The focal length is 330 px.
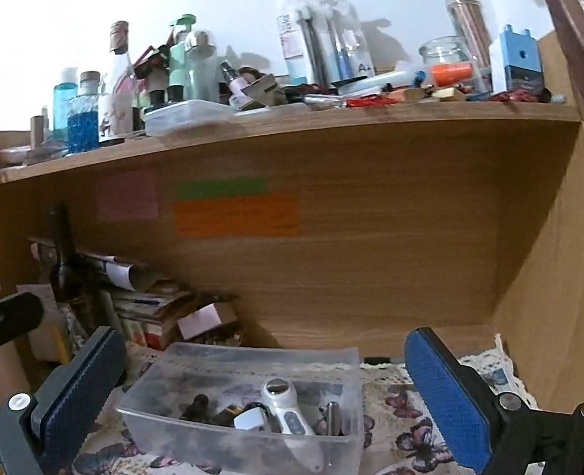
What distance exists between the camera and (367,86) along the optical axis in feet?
0.96

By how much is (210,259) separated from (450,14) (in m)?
0.54

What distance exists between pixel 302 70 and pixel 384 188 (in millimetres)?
202

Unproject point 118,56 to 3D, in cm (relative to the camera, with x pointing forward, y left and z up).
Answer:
(32.6, 21.1, 22.7)

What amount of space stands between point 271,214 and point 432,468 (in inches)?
16.15

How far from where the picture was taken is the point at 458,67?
25.4 cm

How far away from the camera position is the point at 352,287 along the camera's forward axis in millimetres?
506

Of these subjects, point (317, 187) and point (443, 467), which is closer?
point (443, 467)

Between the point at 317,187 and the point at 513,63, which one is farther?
the point at 317,187

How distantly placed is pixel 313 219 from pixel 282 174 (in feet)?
0.27

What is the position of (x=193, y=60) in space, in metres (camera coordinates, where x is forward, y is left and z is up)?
(0.369, 0.122, 0.228)

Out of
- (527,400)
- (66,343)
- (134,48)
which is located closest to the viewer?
(527,400)

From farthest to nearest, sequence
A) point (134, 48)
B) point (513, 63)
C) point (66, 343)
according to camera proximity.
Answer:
point (134, 48) > point (66, 343) > point (513, 63)

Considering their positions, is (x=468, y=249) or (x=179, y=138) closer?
(x=179, y=138)

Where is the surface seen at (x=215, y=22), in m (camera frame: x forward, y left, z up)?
(0.470, 0.123, 0.368)

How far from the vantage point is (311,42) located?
0.40 metres

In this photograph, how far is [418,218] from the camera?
465 mm

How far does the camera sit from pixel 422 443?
0.30 m

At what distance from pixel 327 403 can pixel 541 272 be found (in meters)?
0.32

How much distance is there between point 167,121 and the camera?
0.844ft

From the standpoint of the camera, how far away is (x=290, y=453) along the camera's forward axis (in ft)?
0.86

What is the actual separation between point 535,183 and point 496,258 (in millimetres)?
166

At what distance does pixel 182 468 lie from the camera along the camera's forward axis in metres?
0.28
